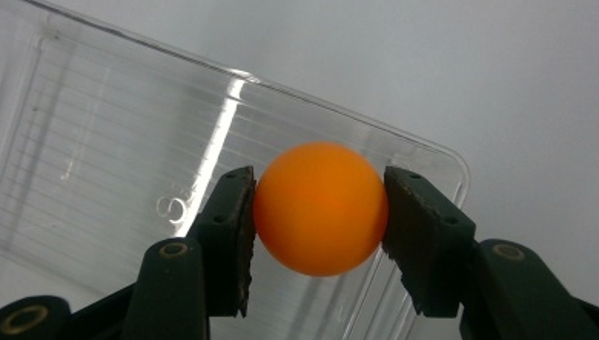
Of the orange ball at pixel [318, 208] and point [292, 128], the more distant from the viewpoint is point [292, 128].
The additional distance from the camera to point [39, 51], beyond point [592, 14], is 3.9 cm.
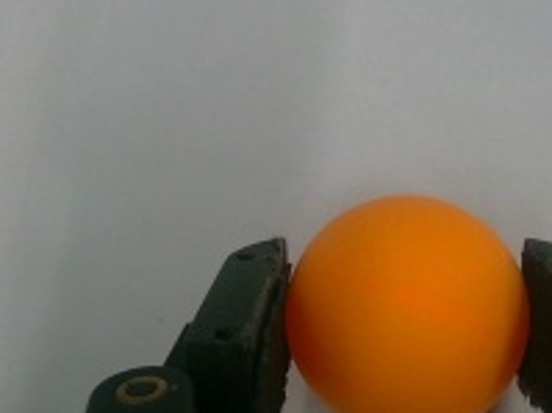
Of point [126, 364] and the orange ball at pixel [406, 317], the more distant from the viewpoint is point [126, 364].
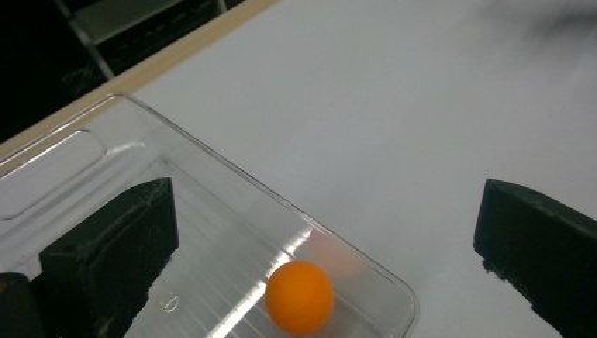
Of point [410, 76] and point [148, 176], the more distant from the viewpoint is point [410, 76].
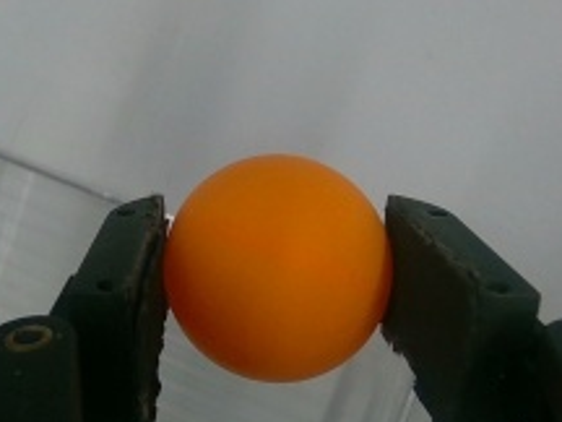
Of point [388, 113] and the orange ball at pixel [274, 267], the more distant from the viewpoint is point [388, 113].
